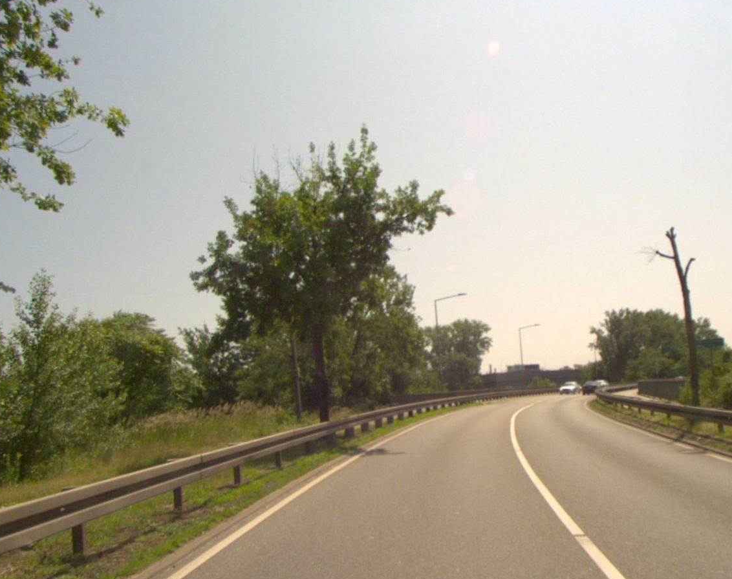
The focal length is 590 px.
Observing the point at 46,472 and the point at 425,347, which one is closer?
the point at 46,472

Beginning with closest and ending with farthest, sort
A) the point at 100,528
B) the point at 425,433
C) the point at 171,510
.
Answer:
the point at 100,528
the point at 171,510
the point at 425,433

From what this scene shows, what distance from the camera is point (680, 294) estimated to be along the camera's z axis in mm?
15438

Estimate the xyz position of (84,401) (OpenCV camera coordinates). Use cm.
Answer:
(-809, 332, 1785)

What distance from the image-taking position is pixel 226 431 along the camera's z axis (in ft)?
68.2

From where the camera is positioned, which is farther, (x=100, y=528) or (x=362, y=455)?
(x=362, y=455)

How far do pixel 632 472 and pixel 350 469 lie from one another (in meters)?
5.48

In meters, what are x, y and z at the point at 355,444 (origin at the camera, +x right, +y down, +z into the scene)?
(-0.22, 4.20, 15.69)

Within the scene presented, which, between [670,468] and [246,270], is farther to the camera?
[246,270]

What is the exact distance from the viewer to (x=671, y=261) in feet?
51.7

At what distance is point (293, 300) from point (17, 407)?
22.9 feet

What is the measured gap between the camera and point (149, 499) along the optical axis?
6.18m

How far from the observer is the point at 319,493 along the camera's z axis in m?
9.07

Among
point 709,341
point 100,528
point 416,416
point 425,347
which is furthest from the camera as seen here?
point 425,347

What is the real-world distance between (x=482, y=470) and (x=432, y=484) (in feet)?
5.66

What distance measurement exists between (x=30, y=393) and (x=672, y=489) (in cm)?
1349

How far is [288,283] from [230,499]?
7.29m

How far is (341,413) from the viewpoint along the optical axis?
29562mm

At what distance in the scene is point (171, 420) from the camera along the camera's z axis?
20.8 meters

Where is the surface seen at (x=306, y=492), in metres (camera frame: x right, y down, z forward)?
(-0.95, 3.30, 9.36)

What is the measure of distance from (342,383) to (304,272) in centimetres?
1451

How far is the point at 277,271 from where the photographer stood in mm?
14576

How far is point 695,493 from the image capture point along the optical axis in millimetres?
7663
